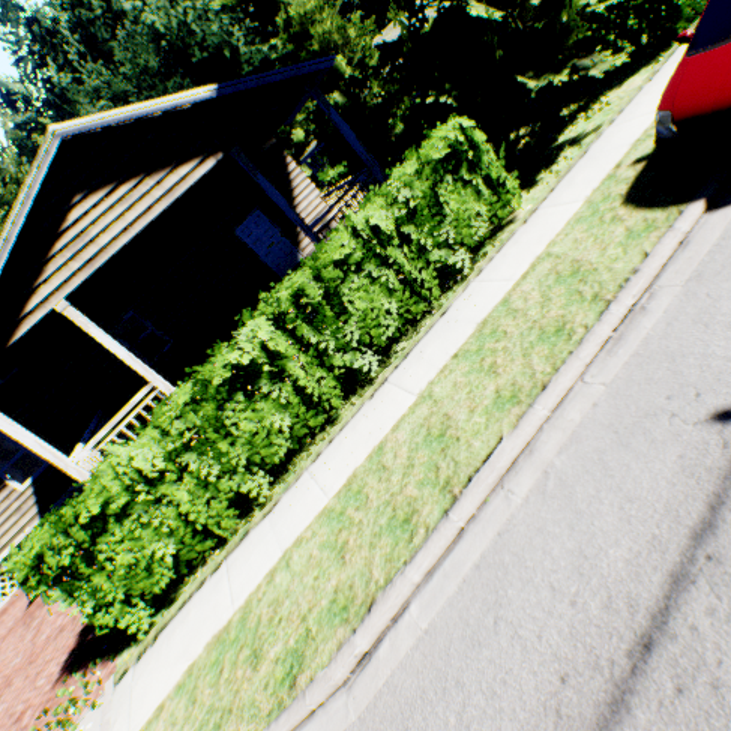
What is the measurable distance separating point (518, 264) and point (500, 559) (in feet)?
15.1

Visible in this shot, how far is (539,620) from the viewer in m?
3.39

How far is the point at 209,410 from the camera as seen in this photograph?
7.33 m

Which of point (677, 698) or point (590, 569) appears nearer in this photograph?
point (677, 698)

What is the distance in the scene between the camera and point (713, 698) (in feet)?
8.05

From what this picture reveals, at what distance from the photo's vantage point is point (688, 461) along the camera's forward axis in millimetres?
3364

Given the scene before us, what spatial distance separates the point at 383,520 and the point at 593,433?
2.34m

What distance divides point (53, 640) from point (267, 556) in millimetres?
6830

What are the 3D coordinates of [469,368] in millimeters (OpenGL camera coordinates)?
(1337, -29, -6072)

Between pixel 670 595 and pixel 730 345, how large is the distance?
210cm

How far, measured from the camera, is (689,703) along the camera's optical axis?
8.24 feet

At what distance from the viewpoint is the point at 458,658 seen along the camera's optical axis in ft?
12.0

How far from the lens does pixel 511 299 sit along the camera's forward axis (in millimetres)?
6539

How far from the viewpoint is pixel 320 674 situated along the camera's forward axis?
4.36 meters

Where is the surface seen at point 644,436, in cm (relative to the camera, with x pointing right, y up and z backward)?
(225, -56, -376)

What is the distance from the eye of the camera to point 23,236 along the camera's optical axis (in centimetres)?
993

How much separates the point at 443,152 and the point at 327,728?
24.8 feet

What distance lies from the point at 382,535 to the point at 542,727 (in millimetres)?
2331

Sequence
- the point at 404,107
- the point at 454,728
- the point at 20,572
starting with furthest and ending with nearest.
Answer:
the point at 404,107 → the point at 20,572 → the point at 454,728

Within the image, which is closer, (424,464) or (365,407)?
(424,464)

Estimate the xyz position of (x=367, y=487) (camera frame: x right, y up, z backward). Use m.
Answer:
(0.04, -1.45, -5.86)

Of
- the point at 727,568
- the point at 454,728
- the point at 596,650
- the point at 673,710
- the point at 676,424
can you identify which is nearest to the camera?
the point at 673,710
